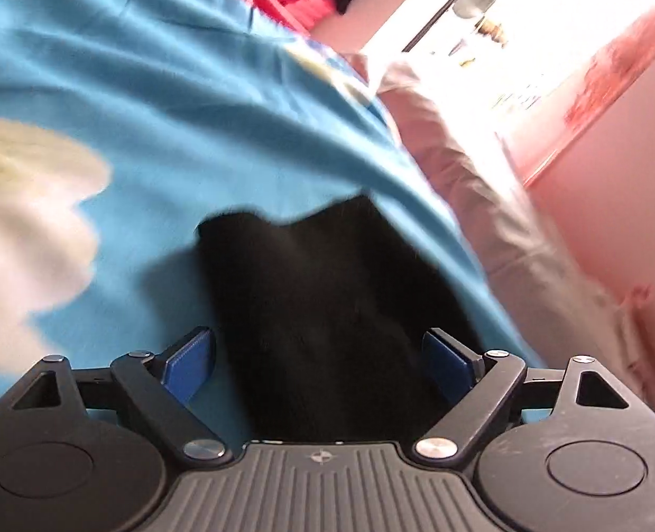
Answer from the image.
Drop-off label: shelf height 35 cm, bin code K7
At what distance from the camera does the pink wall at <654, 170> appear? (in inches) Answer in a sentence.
The camera is separated from the pink wall at <654, 170> by 37.7 inches.

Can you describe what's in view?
A piece of black cloth lies on blue fabric with pale flower shapes, with my gripper in front of it and a pinkish wall and a bright area behind.

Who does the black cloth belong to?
I can't tell who owns it from the photo.

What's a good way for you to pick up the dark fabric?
Pinch a raised fold and lift gently.

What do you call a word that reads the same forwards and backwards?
It's called a palindrome.

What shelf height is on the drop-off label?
The shelf height given is 35 cm.

